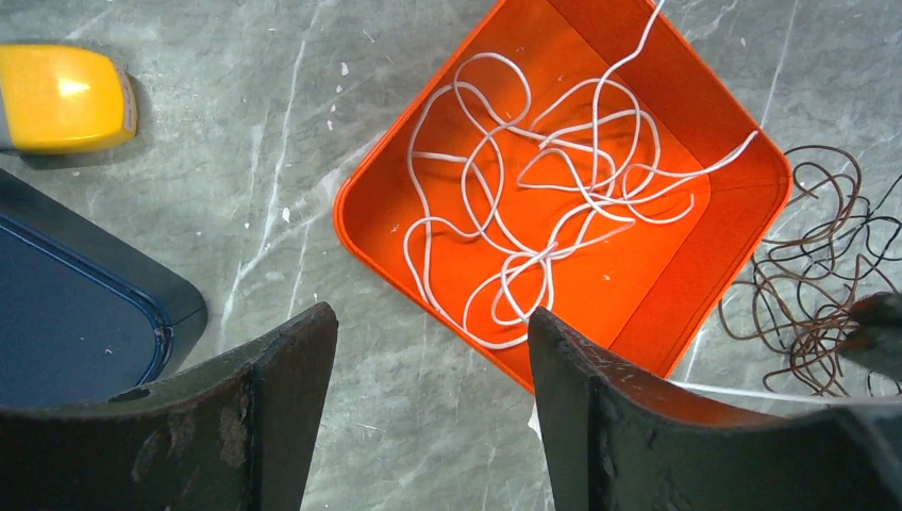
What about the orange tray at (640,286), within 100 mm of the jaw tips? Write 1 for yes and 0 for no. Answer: 0
